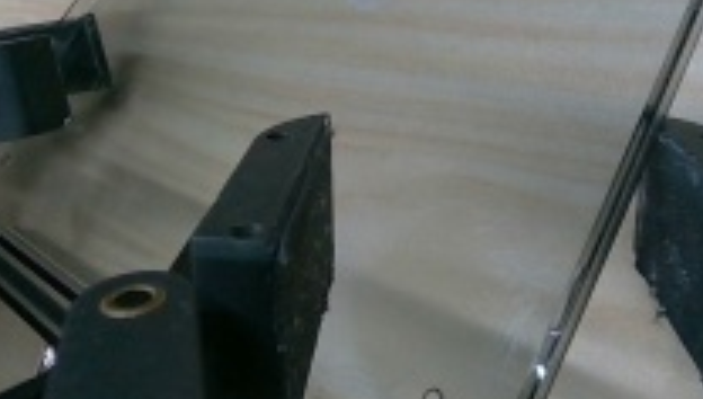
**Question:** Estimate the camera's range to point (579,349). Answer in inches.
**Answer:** I'd estimate 5in.

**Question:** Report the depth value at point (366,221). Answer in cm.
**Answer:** I'd estimate 16cm.

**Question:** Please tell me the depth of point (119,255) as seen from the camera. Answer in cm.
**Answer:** The camera is 22cm from point (119,255).

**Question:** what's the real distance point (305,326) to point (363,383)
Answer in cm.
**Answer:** Roughly 7cm in a straight line.

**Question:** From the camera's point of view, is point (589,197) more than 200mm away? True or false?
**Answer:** False

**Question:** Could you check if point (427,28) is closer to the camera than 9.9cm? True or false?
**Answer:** False

